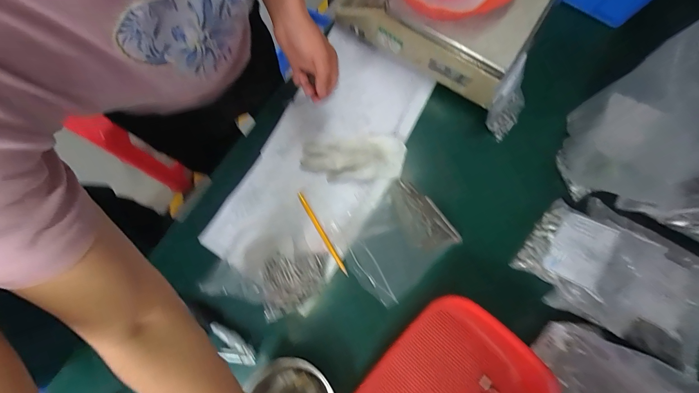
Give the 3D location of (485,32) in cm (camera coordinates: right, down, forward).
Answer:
(19.3, -23.4, 42.2)

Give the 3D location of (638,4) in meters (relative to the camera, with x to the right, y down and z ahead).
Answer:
(0.466, -0.310, 0.478)

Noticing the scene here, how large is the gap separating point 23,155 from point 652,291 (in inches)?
26.71

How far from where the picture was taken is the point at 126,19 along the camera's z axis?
186 mm

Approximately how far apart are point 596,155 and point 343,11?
18.27 inches

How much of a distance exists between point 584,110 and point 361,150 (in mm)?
354

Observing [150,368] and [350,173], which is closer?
[150,368]

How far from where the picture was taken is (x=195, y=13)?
233mm

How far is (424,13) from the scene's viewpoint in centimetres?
42.8

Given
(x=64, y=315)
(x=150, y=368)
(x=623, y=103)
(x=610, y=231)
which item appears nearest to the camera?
(x=64, y=315)

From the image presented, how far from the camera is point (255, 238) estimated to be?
1.551ft

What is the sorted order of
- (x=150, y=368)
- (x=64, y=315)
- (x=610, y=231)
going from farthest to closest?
(x=610, y=231)
(x=150, y=368)
(x=64, y=315)

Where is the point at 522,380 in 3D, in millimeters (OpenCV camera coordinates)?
(242, 258, 415)

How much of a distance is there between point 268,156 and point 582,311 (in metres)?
0.543

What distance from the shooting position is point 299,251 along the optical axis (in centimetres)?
47.4

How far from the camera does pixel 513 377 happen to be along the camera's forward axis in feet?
1.382

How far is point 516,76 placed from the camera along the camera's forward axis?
425 millimetres

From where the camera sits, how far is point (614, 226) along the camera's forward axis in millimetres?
445

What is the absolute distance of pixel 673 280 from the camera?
416 millimetres

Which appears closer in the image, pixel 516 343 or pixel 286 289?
pixel 516 343

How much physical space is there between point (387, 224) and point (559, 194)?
295 millimetres

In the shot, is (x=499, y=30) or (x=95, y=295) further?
(x=499, y=30)

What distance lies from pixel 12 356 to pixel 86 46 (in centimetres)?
20.1
